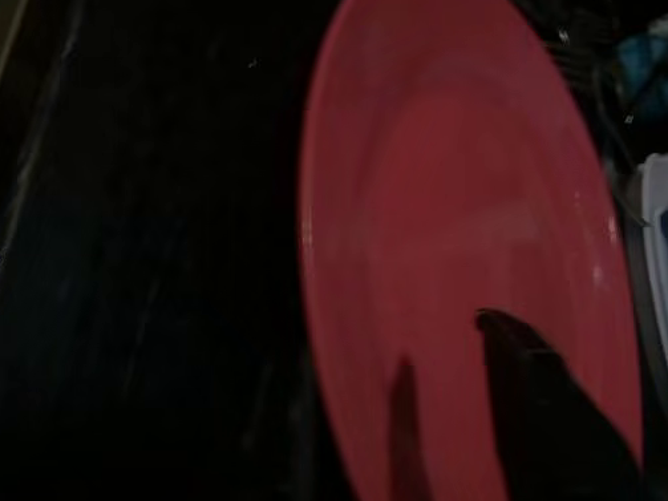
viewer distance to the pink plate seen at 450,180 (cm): 18.8
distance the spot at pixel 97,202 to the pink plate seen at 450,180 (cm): 12.3
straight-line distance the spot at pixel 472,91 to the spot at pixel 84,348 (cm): 16.7
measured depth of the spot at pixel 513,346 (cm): 9.0
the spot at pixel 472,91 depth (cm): 20.6
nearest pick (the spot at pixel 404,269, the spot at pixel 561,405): spot at pixel 561,405
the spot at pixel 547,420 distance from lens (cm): 7.3
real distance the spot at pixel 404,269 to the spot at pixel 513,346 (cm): 6.9
